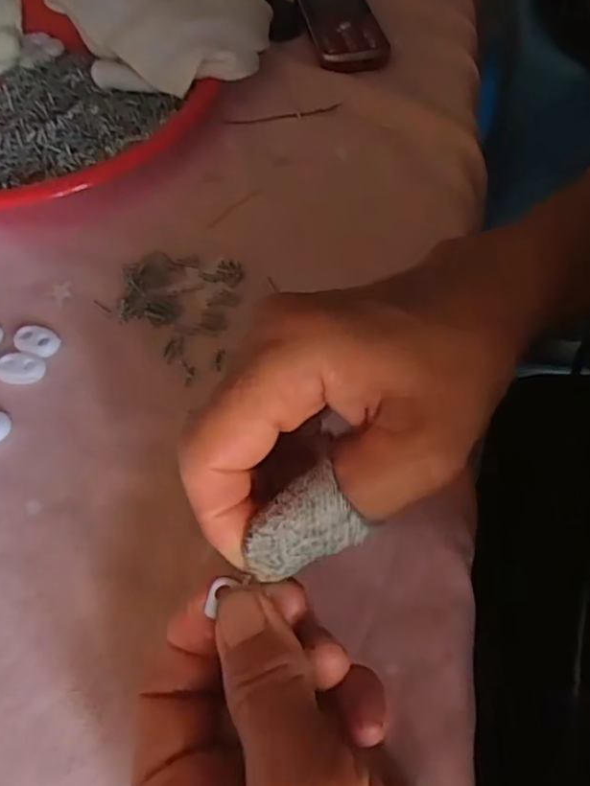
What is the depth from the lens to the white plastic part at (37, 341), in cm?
30.1
